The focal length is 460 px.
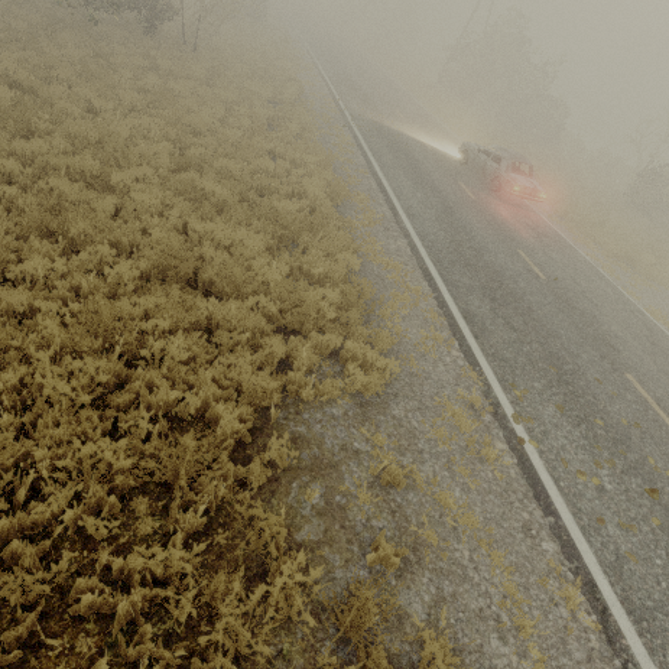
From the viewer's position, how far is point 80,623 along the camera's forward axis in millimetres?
3971

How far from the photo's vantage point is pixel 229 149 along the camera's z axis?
11.7m

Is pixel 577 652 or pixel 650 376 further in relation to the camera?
pixel 650 376

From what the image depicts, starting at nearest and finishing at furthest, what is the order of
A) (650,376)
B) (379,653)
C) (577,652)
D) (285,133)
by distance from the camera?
(379,653) < (577,652) < (650,376) < (285,133)

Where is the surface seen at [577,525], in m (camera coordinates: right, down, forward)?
(3.13, 2.44, 6.46)

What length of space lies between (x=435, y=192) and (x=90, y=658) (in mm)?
14637

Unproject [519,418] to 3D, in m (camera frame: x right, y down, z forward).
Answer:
(2.93, 1.30, 7.74)

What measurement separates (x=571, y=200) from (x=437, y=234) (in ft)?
44.7

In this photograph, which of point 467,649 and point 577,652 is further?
point 577,652

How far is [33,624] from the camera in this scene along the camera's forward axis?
376 centimetres

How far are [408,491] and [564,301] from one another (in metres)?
8.09

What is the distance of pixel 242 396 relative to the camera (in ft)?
19.9

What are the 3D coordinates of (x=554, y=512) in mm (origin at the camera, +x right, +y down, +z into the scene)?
(2881, 2310, 6540)

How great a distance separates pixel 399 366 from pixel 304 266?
8.56 ft

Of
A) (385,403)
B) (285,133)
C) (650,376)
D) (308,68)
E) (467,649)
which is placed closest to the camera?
(467,649)

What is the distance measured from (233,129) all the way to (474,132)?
19.7 m

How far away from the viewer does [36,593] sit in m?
3.70

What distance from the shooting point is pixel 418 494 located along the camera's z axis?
6048mm

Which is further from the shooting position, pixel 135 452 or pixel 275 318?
pixel 275 318

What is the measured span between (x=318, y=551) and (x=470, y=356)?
4.98m

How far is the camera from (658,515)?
7.08 metres

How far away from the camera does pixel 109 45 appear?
1586 cm
